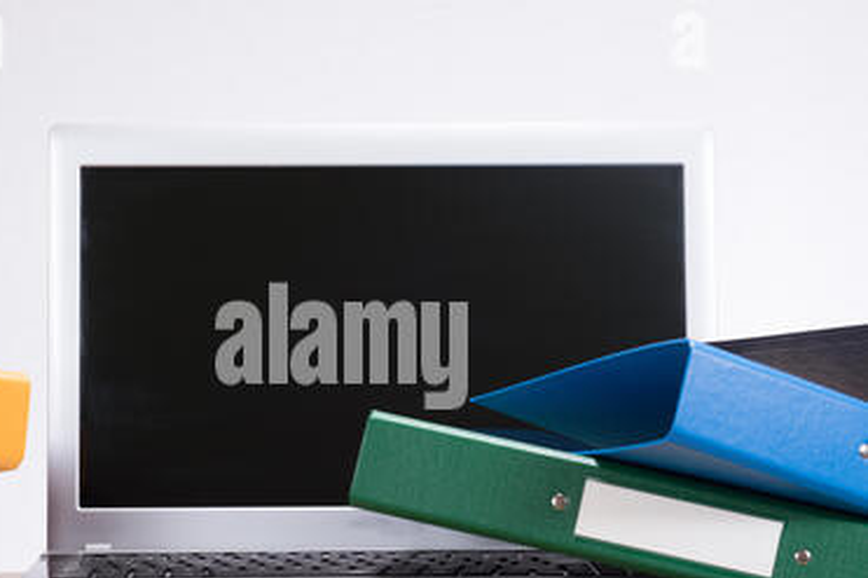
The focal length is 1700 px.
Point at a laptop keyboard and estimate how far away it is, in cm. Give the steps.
Pixel: (326, 565)
Edge pixels: (50, 565), (621, 569)
Apparent size = sqrt((621 - 50)^2 + (569 - 565)^2) = 571 px
Actual size: about 30.4 cm
Distance = focal length * actual size / apparent size = 1700 * 30.4 / 571 = 90.5 cm
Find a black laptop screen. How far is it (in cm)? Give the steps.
Pixel: (342, 312)
Edge pixels: (85, 373), (679, 232)
Apparent size = sqrt((679 - 85)^2 + (373 - 232)^2) = 611 px
Actual size: about 35.3 cm
Distance = focal length * actual size / apparent size = 1700 * 35.3 / 611 = 98.2 cm
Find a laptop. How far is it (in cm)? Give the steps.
Pixel: (321, 338)
Edge pixels: (54, 471), (707, 232)
Apparent size = sqrt((707 - 54)^2 + (471 - 232)^2) = 695 px
Actual size: about 39.9 cm
Distance = focal length * actual size / apparent size = 1700 * 39.9 / 695 = 97.6 cm
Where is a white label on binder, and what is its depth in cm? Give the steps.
Pixel: (679, 530)
Edge pixels: (581, 506), (775, 551)
Apparent size = sqrt((775 - 581)^2 + (551 - 506)^2) = 199 px
Actual size: about 9.1 cm
Distance = focal length * actual size / apparent size = 1700 * 9.1 / 199 = 77.7 cm
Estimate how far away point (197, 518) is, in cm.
97.0
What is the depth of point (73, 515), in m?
0.97
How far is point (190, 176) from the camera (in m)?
0.98
